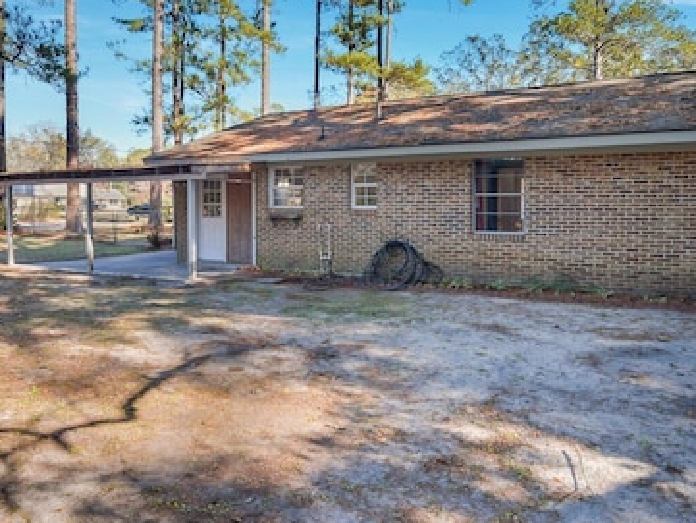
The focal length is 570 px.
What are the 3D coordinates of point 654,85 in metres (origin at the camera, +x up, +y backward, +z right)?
(3.38, -10.59, 5.89)

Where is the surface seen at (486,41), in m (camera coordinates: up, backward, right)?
(12.47, -31.14, 7.86)

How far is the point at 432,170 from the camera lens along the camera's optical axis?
34.7 ft

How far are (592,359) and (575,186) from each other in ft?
14.8

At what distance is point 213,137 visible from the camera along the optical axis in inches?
604

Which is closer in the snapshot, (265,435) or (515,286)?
(265,435)

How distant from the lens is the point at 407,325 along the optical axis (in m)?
7.34

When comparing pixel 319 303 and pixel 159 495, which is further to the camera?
pixel 319 303

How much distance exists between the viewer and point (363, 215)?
11363 mm

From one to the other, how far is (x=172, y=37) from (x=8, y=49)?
7.19 m

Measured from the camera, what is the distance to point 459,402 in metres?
4.60

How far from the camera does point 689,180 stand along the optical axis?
28.0 feet

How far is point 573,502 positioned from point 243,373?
313 cm

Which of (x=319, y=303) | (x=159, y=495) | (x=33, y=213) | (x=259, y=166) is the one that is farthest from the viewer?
(x=33, y=213)

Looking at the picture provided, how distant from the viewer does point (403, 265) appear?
10.8 metres

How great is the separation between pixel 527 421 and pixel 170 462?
2457 mm

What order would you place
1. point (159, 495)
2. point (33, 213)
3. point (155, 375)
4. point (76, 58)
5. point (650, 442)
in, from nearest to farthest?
point (159, 495) → point (650, 442) → point (155, 375) → point (76, 58) → point (33, 213)

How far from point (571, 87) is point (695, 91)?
268cm

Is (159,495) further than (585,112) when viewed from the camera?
No

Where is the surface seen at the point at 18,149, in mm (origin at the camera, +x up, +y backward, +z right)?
(13562, -67919, -39486)

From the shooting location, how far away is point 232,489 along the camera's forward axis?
3269 mm

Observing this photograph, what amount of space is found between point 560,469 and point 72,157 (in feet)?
66.5

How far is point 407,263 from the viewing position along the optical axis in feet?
35.4
